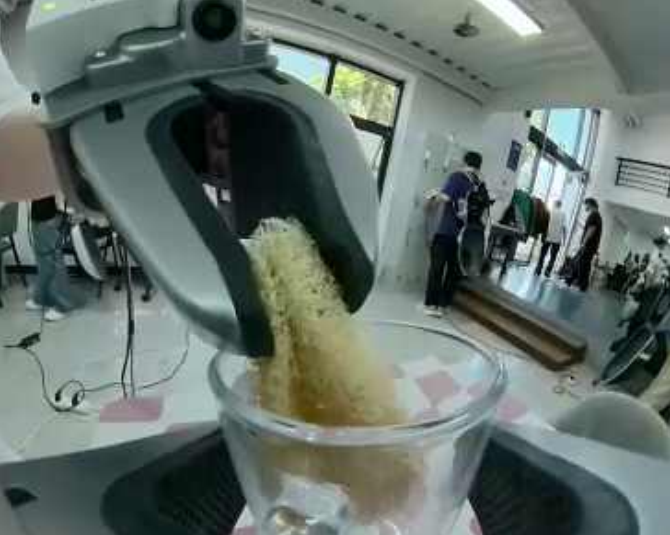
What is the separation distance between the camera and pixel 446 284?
294.6cm

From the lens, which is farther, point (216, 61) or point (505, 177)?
point (505, 177)

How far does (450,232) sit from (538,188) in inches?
129.09

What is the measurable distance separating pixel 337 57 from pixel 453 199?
209.3 cm

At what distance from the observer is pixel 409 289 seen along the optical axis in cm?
332.2

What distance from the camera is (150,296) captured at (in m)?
2.15

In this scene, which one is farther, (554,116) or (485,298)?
(554,116)

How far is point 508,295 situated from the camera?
3.02m

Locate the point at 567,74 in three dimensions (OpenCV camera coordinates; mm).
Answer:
(2421, -2141, 2082)

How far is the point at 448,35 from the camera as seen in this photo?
2.28 m

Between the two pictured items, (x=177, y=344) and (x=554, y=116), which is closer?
(x=177, y=344)

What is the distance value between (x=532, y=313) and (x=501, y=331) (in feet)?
1.64

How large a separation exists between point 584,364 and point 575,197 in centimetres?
421.2

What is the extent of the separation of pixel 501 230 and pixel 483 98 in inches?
76.85

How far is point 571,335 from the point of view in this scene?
2.20 metres

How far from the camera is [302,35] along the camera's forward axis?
244.2 centimetres

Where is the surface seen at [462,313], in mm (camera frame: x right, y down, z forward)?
(1491, 530, 3013)

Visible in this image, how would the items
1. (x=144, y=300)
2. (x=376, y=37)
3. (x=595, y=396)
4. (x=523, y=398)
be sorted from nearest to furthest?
(x=595, y=396) < (x=523, y=398) < (x=144, y=300) < (x=376, y=37)

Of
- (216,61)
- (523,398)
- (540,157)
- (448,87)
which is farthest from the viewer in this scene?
(540,157)

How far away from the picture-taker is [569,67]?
1.95 metres

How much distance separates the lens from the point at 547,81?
2.35 metres

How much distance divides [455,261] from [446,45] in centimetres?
241.1

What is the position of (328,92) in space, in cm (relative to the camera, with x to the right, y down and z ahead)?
(-10.1, -201.8, 295.9)
